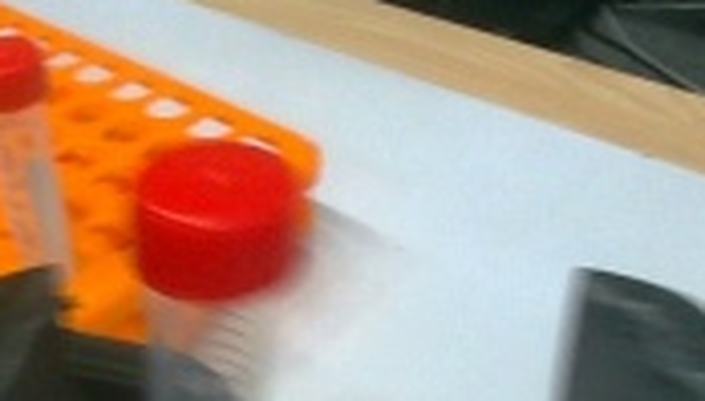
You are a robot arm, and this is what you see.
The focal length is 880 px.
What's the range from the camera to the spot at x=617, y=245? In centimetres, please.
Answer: Approx. 34.3 cm
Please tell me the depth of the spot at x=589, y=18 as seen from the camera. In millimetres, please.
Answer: Approx. 1894 mm
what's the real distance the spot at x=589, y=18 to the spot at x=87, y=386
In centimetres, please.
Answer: Approx. 188.1 cm
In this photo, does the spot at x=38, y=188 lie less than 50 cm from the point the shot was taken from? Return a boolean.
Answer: True
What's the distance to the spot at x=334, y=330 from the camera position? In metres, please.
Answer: Approx. 0.304 m
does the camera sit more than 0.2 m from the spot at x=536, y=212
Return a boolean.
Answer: True
